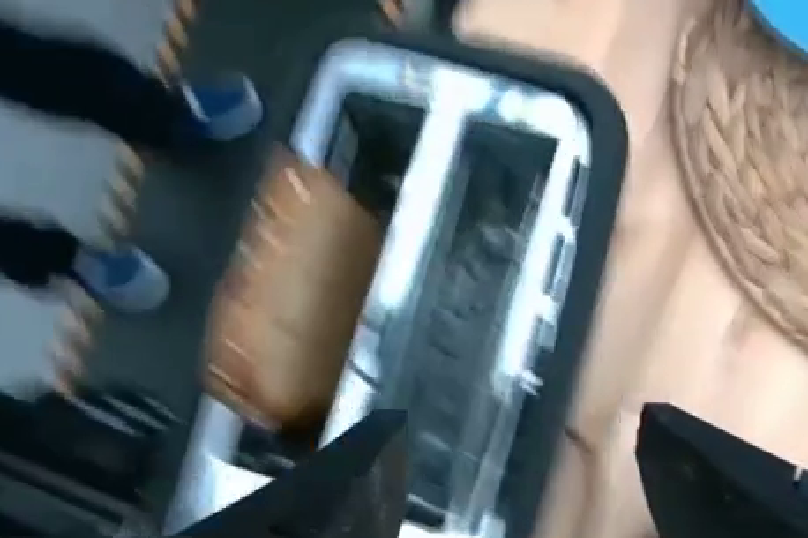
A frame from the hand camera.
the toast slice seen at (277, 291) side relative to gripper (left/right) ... left
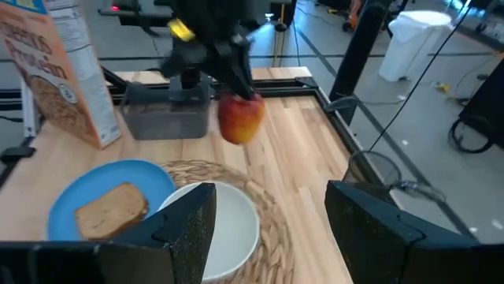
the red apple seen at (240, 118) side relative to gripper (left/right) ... left
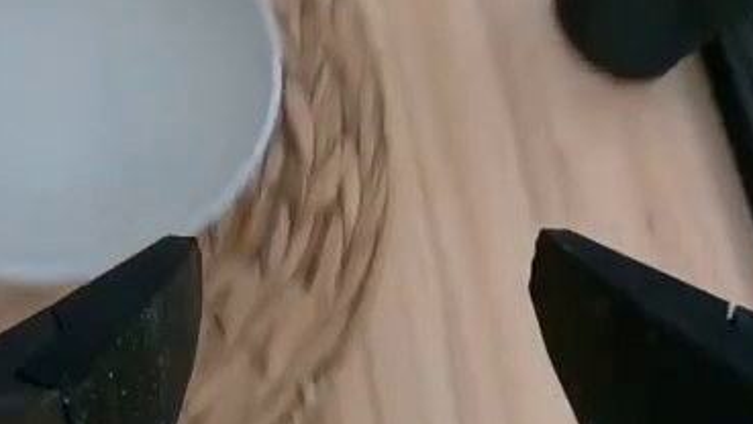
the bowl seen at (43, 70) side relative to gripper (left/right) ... left
